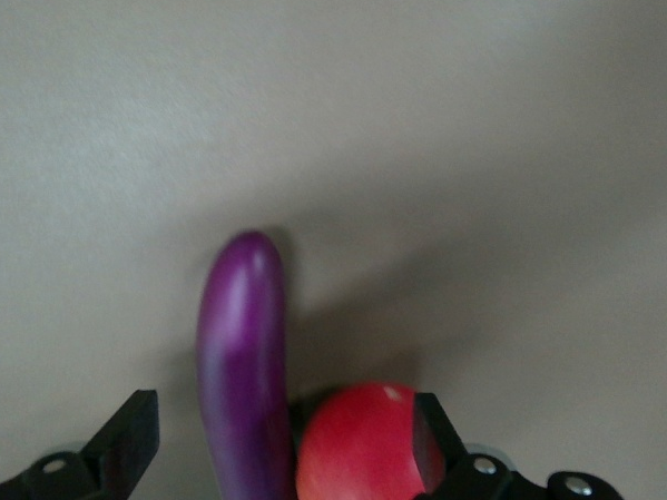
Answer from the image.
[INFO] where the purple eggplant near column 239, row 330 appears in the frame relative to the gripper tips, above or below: above
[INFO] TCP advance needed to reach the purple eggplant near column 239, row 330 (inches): 0.8
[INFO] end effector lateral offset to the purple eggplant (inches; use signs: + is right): -0.8
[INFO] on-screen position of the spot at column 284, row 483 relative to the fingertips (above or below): below
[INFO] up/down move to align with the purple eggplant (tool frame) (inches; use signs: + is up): 0.8
